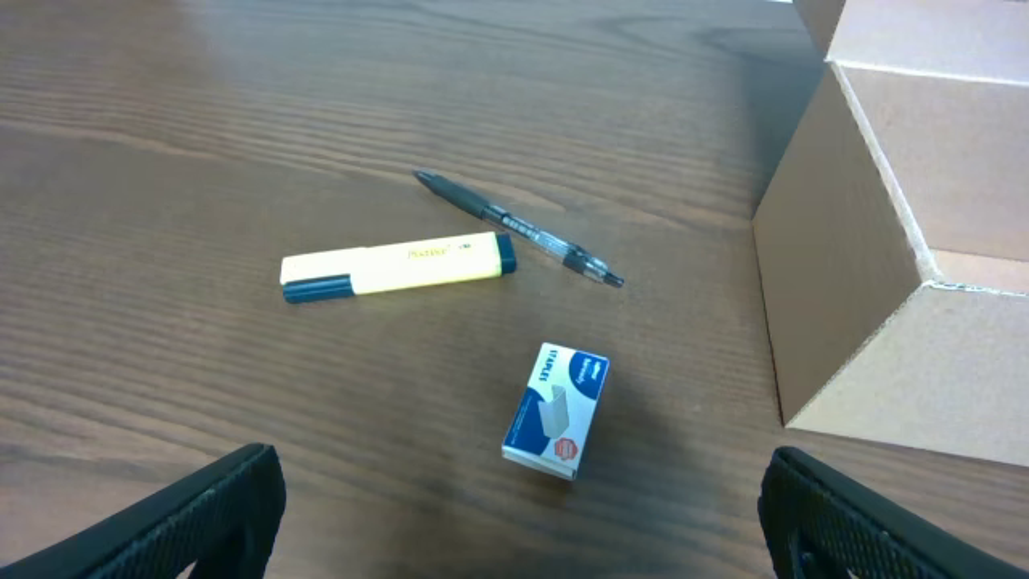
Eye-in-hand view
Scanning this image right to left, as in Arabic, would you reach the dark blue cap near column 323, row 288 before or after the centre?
after
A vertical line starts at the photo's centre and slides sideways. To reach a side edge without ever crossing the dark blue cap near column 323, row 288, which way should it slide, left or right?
right
